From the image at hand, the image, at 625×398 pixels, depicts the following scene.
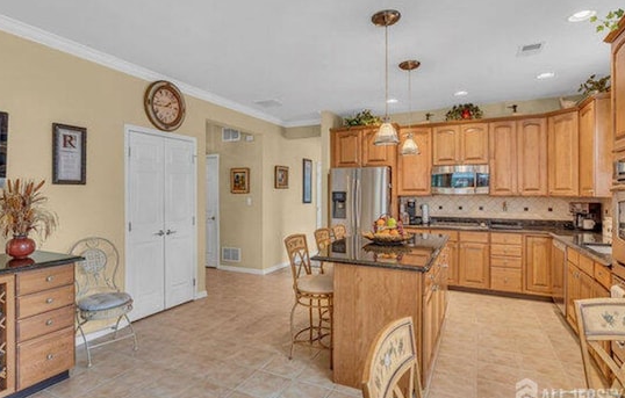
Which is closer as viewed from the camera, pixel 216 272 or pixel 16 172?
pixel 16 172

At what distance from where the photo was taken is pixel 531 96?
4.92 m

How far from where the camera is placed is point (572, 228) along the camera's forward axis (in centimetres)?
487

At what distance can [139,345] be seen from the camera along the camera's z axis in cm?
323

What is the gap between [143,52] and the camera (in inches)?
129

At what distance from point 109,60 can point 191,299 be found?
2.86 metres

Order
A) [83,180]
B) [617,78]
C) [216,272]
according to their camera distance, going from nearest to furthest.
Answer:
[617,78] < [83,180] < [216,272]

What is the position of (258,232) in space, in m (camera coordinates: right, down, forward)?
(-0.91, 0.56, 6.01)

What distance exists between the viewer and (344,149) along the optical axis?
5712 mm

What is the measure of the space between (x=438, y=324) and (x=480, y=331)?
32.3 inches

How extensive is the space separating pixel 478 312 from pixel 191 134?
157 inches

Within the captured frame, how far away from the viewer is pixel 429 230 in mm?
5077

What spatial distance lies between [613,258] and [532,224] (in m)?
2.77

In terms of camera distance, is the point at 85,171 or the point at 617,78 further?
the point at 85,171

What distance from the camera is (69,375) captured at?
8.66 feet

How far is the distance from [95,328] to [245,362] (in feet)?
5.03

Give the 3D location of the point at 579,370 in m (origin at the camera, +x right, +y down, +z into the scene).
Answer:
(2.05, 1.32, 2.88)

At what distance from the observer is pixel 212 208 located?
6.44 metres

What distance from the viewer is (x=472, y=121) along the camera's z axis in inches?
199

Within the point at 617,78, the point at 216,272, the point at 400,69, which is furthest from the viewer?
the point at 216,272

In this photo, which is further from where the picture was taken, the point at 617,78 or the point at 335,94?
the point at 335,94

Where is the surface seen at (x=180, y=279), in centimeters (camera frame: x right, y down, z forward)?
(-160, 97, 433)

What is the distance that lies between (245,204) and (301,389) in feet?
12.8
